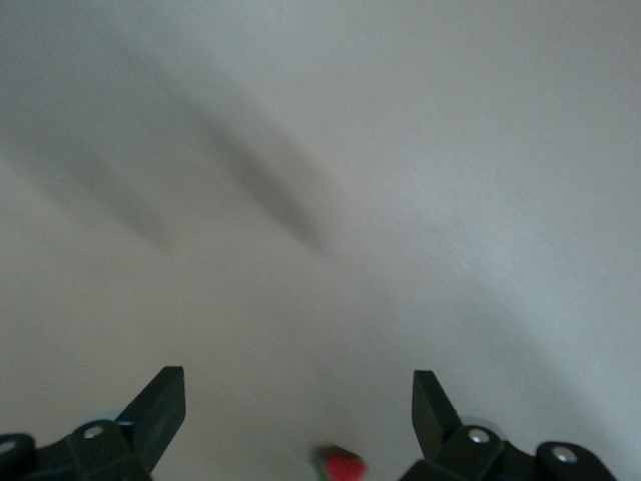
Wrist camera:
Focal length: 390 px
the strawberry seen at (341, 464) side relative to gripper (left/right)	Right.
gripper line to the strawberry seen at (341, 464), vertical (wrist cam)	4.4 inches down.
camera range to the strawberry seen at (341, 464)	11.3 inches.
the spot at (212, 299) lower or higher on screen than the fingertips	Higher.
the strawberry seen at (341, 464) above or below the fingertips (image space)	Below.
